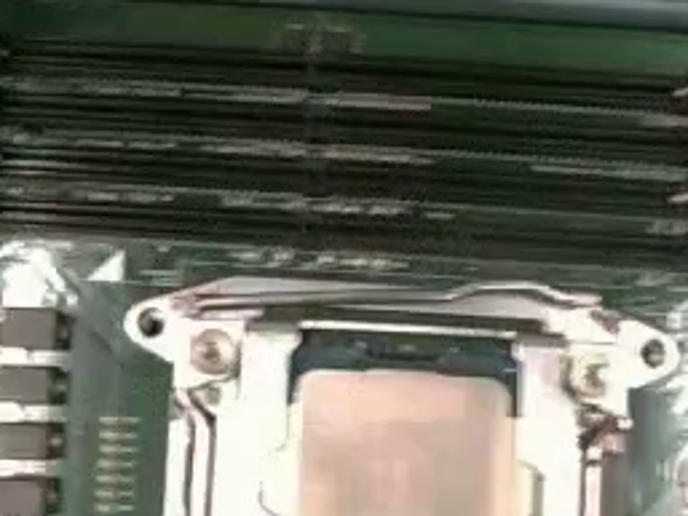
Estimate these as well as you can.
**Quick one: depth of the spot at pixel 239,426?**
approx. 19.0 centimetres

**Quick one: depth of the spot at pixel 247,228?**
approx. 20.0 centimetres

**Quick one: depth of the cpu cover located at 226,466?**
approx. 18.9 centimetres

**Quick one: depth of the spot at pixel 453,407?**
approx. 19.1 centimetres

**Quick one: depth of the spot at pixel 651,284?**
approx. 20.3 centimetres

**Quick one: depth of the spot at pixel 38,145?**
approx. 19.9 centimetres

